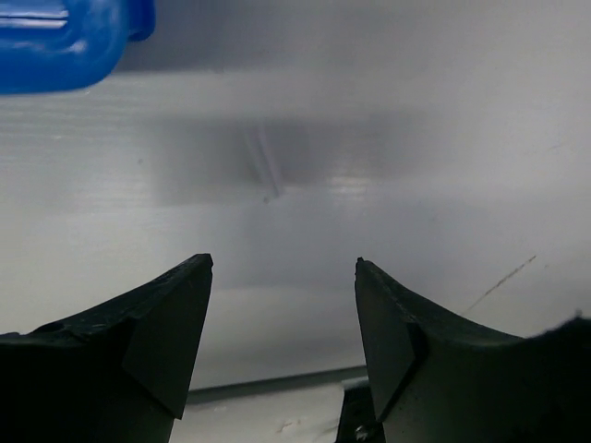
Measure how far the point at (x=560, y=274) and the point at (x=240, y=189) are from each other. I need it in cm. No need to be exact. Digits only. Answer: 24
Between the point at (x=196, y=218) and the point at (x=80, y=410), how far is it in cm? No need to be exact. Digits only. Answer: 12
Quick one: depth of the point at (x=332, y=310) in cm? No need to be exact. Digits only. Answer: 23
dist the point at (x=80, y=143) to the point at (x=76, y=320) in cm? No need to be exact. Digits only. Answer: 10
Let me know the depth of the point at (x=76, y=320). I need it in cm. No need to be exact. Digits only. Answer: 8
Estimate the distance from the camera to the point at (x=196, y=218). I need it in cm. No need to be exact. Digits only. Answer: 18
